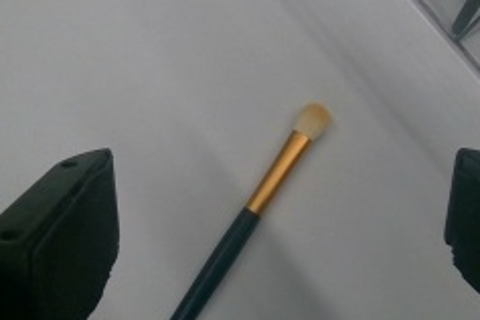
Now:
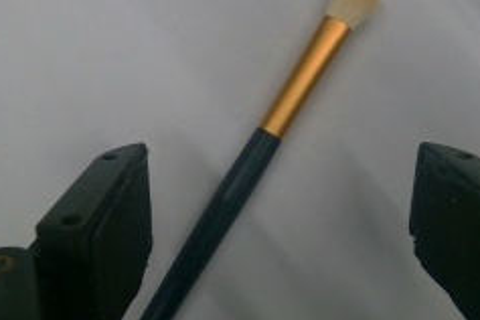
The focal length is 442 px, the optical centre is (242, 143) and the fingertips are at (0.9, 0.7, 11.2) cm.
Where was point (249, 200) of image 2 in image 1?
[235, 263]
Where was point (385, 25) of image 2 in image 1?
[337, 137]
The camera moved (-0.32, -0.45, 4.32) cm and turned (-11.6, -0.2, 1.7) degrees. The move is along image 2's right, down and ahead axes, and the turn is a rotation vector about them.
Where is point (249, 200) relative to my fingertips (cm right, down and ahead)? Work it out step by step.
Match in image 1: (235, 263)
Lens distortion: small
Without the rotation = (235, 263) rotated by (11.6, 0.2, -1.7) degrees = (239, 171)
Parallax in y = 171 − 200 = -29 px
Pixels from centre = 171 − 143 = 28 px
Depth = (focal length × move down − pixels from centre × move ahead) ÷ parallax = (442 × (-0.45) − 28 × 4.32) ÷ (-29) = (-198.9 − 120.96) ÷ (-29) = -319.86 ÷ (-29) = 11.0 cm
Right of the camera = (x − centre x) × depth ÷ focal length = (249 − 242) × 11.0 ÷ 442 = 0.2 cm
Down from the camera = (y − centre y) × depth ÷ focal length = (200 − 143) × 11.0 ÷ 442 = 1.4 cm
From the fingertips = (right, down, depth) − fingertips = (0.2, 1.4, 11.0) − (0.9, 0.7, 11.2) = (-0.7, 0.7, -0.2) cm
Would the fingertips close on that exact spot? yes
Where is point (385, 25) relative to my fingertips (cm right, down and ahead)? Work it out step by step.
Match in image 1: (337, 137)
Lens distortion: small
Without the rotation = (337, 137) rotated by (11.6, 0.2, -1.7) degrees = (339, 43)
Parallax in x = 339 − 385 = -46 px
Pixels from centre = 339 − 242 = 97 px
Depth = (focal length × move right − pixels from centre × move ahead) ÷ parallax = (442 × (-0.32) − 97 × 4.32) ÷ (-46) = (-141.44 − 419.04) ÷ (-46) = -560.48 ÷ (-46) = 12.2 cm
Right of the camera = (x − centre x) × depth ÷ focal length = (385 − 242) × 12.2 ÷ 442 = 3.9 cm
Down from the camera = (y − centre y) × depth ÷ focal length = (25 − 143) × 12.2 ÷ 442 = -3.3 cm
From the fingertips = (right, down, depth) − fingertips = (3.9, -3.3, 12.2) − (0.9, 0.7, 11.2) = (3.0, -4.0, 1.0) cm
Would the fingertips close on that exact spot? no
